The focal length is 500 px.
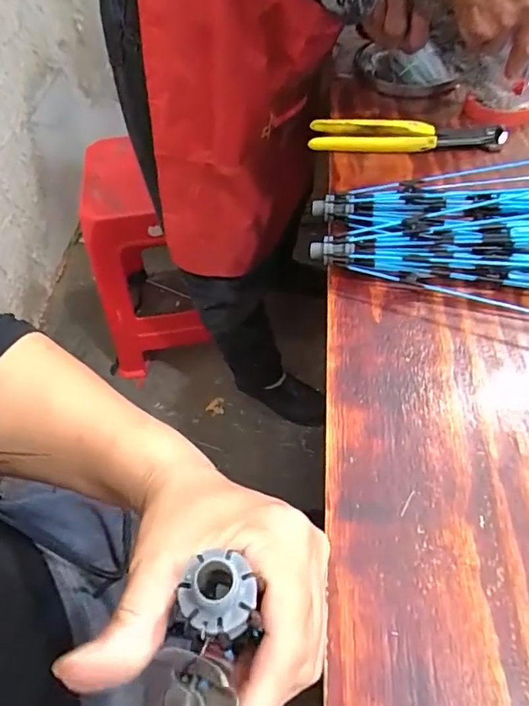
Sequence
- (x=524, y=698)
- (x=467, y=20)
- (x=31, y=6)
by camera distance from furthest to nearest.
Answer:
1. (x=31, y=6)
2. (x=467, y=20)
3. (x=524, y=698)

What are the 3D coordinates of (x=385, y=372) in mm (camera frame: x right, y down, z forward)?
(92, 15, 384)

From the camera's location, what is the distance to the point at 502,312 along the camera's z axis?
410 mm

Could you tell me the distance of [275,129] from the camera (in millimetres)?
739

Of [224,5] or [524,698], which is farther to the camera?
[224,5]

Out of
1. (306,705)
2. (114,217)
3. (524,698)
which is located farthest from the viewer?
(114,217)

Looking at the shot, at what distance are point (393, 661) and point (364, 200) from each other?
13.80 inches

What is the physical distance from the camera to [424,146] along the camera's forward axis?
1.784 ft

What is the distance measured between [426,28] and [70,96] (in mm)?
1387

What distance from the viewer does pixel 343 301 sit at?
1.406 feet

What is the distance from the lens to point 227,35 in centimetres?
55.2

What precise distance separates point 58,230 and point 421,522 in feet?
4.962

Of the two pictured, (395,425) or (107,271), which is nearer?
(395,425)

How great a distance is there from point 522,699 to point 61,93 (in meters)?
1.776

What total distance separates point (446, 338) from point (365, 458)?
127 millimetres

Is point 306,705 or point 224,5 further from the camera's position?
point 306,705

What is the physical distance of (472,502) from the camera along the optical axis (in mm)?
324

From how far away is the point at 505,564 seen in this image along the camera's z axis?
301 mm

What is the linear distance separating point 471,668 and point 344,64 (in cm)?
75.0

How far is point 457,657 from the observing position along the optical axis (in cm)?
27.5

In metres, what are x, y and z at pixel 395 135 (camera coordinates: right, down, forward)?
(0.144, -0.239, 0.552)

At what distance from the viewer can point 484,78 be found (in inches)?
23.07

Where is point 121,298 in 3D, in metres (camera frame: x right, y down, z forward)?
(-0.317, -0.121, 1.107)
